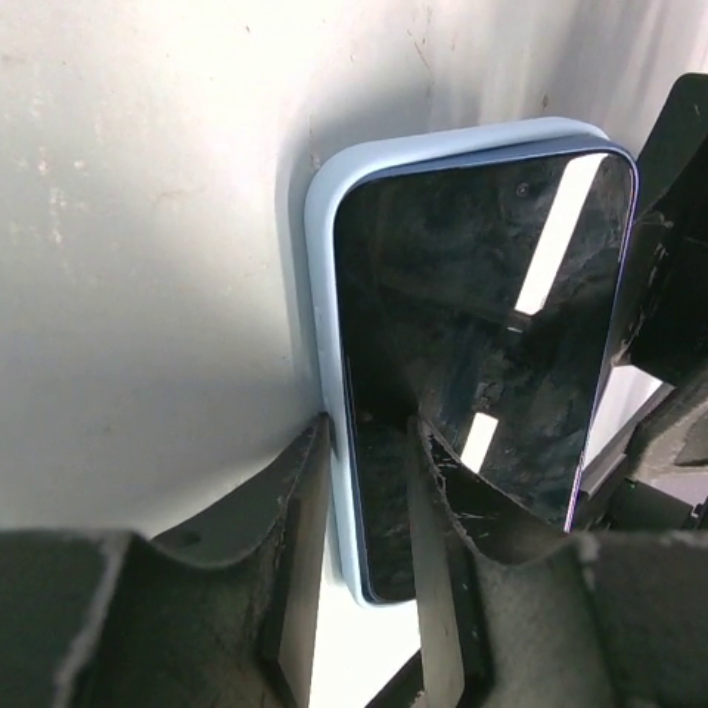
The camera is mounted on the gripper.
Input: What's the sideways correction so the jaws line up with the phone at pixel (x=441, y=325) in centimeters?
Output: right 1.7 centimeters
Input: Given the gripper's current pointing direction, how far ahead of the fingertips is the phone at pixel (x=441, y=325) in centimeters?
Output: 0.6 centimeters
